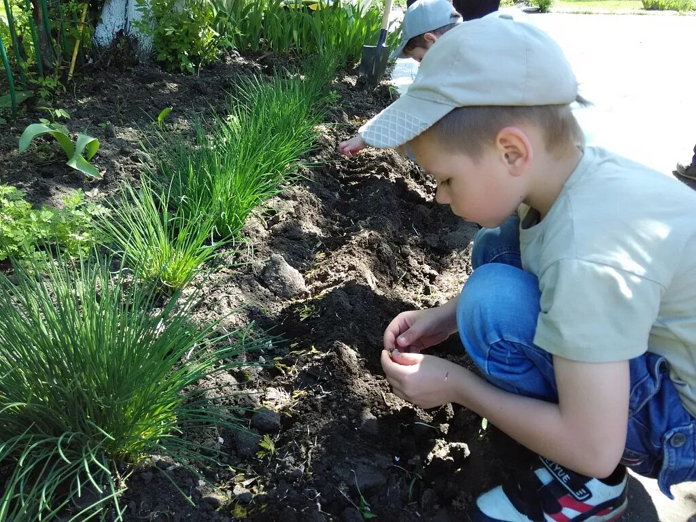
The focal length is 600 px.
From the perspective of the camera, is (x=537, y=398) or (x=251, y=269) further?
(x=251, y=269)

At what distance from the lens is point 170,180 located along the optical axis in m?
2.25

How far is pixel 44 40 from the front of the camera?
119 inches

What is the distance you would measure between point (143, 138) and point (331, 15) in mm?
2295

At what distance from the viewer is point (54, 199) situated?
2.17 m

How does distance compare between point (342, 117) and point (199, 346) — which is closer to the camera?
point (199, 346)

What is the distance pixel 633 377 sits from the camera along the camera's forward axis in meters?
1.27

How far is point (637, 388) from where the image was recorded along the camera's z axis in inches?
50.3

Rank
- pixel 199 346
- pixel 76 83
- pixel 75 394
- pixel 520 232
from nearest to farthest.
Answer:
pixel 75 394, pixel 520 232, pixel 199 346, pixel 76 83

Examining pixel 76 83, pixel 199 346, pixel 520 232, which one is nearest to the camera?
pixel 520 232

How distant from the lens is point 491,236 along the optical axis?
5.64 feet

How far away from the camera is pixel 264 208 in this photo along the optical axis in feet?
7.87

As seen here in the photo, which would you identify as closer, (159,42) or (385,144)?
(385,144)

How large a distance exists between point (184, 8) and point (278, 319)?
256cm

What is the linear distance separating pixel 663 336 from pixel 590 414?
11.5 inches

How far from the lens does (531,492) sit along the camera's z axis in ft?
4.51

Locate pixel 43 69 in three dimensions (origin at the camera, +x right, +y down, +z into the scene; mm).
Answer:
(-1553, -977, 3045)

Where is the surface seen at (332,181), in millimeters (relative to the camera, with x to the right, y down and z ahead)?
(-73, -383, 2863)

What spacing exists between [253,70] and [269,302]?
2.36m

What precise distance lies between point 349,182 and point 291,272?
0.92m

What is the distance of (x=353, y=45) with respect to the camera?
4.54 metres

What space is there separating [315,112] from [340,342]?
1.85 metres

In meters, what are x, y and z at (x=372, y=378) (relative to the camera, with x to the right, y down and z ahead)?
(0.07, 0.33, 1.69)
